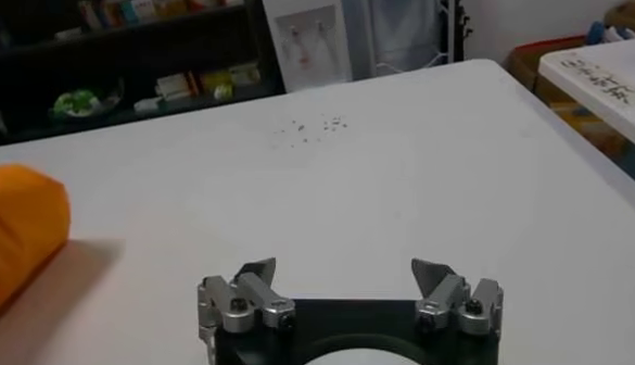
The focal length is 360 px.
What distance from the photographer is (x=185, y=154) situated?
56.9cm

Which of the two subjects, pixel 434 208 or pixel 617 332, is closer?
pixel 617 332

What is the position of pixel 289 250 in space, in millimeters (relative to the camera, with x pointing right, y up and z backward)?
(-28, -66, -352)

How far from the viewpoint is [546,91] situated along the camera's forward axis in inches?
61.03

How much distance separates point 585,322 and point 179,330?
1.008 ft

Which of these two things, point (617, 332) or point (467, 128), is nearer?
point (617, 332)

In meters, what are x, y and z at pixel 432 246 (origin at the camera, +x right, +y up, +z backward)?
(0.103, -0.057, -0.319)

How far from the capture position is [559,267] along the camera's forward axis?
0.896ft

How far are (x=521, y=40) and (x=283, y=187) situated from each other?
184.0 cm

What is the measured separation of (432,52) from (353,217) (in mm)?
1661

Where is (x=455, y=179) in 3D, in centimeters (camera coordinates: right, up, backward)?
(14.9, 0.3, -38.4)

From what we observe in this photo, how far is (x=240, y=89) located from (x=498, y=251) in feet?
5.267

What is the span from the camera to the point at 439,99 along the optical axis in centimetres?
54.1

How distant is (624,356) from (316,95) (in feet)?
1.784

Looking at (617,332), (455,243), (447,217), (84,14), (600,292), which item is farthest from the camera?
(84,14)

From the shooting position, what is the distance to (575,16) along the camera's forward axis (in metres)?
1.690

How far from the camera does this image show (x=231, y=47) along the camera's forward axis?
1800 mm

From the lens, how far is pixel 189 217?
43.2 centimetres

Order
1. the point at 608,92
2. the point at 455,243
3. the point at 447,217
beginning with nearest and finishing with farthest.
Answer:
the point at 455,243
the point at 447,217
the point at 608,92

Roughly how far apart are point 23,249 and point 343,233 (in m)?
0.309

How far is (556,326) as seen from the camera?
0.783 ft

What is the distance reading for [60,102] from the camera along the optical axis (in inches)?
68.66

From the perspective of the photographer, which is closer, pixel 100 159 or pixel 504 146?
pixel 504 146
